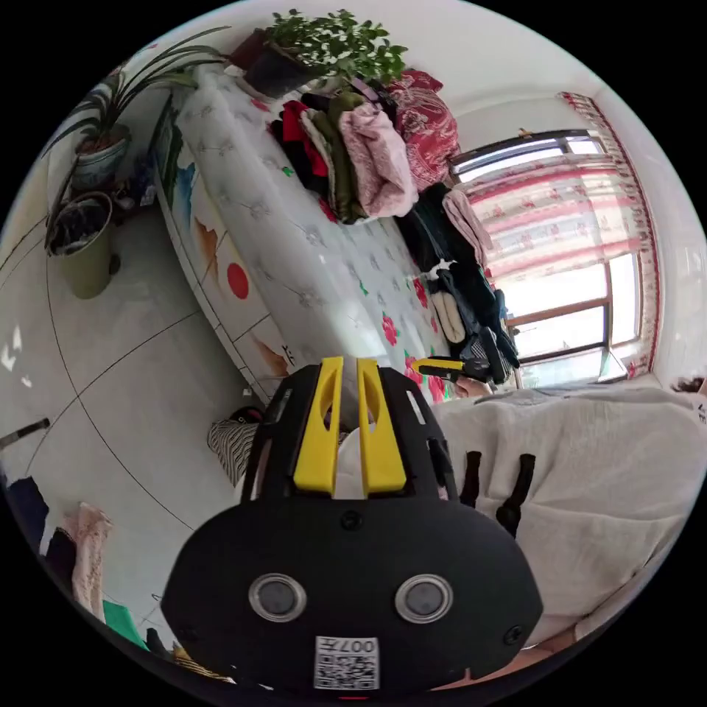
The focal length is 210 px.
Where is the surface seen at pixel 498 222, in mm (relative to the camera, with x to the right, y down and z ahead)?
(1677, -1617, 1766)

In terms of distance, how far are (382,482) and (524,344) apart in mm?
3789

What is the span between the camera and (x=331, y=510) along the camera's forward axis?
49 mm

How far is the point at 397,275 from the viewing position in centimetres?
77.1

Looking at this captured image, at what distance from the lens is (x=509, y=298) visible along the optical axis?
2.481m

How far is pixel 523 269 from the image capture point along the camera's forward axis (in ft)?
6.320

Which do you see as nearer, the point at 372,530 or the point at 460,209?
the point at 372,530

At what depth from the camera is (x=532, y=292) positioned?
224.4 cm

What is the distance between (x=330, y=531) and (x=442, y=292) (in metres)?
1.307

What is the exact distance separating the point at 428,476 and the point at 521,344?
12.364 ft

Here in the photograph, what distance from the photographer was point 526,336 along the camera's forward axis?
103.35 inches

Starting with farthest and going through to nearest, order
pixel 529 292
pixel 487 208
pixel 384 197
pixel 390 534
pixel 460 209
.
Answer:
pixel 529 292 → pixel 487 208 → pixel 460 209 → pixel 384 197 → pixel 390 534

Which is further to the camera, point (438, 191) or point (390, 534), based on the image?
point (438, 191)

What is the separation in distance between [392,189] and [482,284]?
2.717 feet

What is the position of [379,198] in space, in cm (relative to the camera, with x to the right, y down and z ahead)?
(6.5, -43.6, 46.0)

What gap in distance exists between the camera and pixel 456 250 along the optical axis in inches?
39.62

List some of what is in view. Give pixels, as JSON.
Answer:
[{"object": "bed", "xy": [309, 251]}, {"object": "trash bin", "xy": [81, 243]}, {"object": "striped cloth", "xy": [232, 442]}]

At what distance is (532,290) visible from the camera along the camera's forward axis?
2242mm
